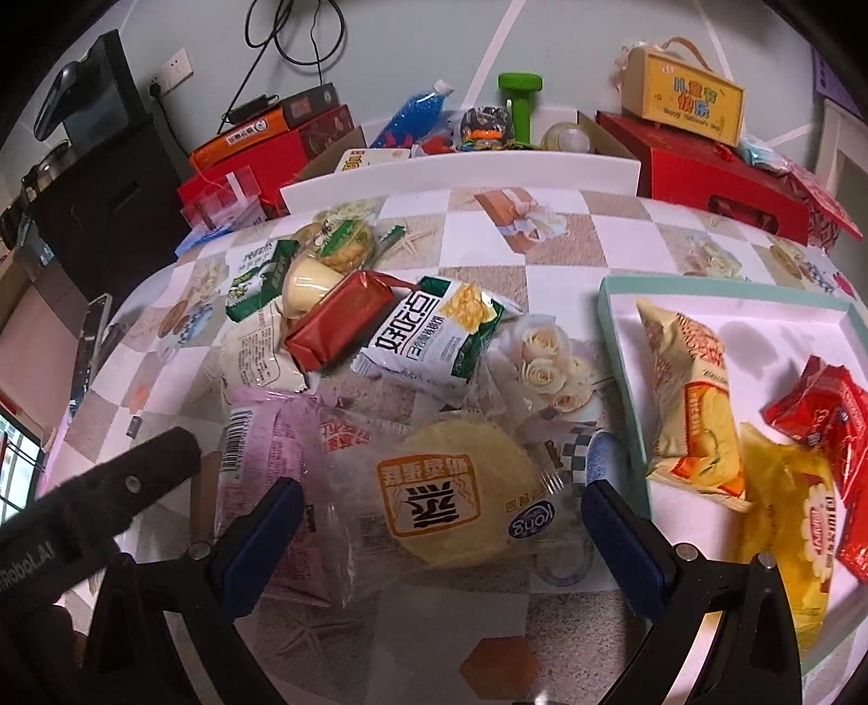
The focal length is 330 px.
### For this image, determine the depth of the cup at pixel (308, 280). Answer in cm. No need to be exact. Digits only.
20

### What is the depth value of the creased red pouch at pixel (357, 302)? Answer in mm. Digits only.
168

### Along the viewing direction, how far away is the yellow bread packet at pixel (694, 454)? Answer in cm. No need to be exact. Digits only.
9

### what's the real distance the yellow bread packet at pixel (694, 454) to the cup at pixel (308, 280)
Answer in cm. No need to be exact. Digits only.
22

